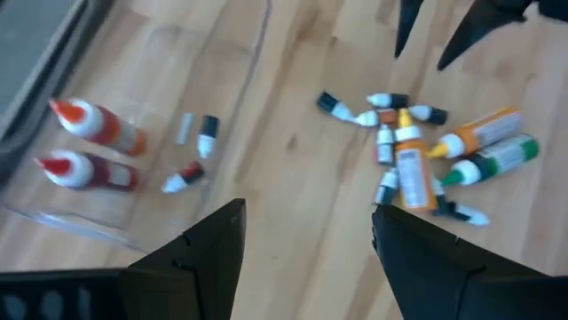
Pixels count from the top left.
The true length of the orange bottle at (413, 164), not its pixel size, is 129 millimeters.
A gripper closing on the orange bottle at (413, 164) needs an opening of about 38 millimeters.
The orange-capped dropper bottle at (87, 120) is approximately 32 millimeters in width.
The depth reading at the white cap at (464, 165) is 362 millimeters.
